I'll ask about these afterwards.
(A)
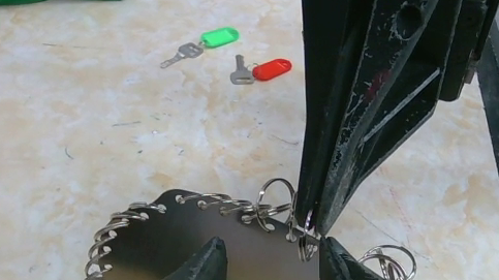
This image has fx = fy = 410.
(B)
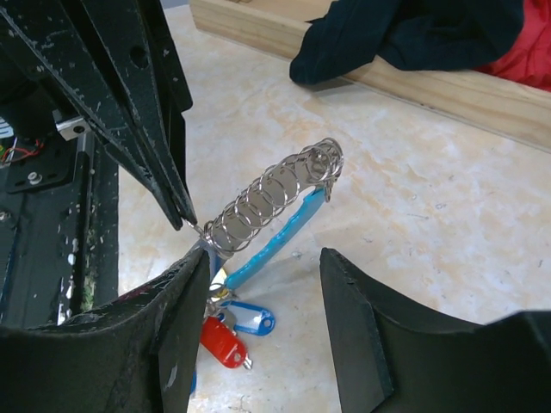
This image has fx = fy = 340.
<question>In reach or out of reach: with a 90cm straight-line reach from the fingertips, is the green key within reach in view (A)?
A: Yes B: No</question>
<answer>A</answer>
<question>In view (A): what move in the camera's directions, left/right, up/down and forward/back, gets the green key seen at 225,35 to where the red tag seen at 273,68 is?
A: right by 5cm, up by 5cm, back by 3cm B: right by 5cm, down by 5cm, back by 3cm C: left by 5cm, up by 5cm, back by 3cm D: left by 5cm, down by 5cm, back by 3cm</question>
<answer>B</answer>
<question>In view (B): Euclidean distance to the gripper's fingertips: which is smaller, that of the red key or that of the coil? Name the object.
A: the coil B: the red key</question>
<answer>A</answer>
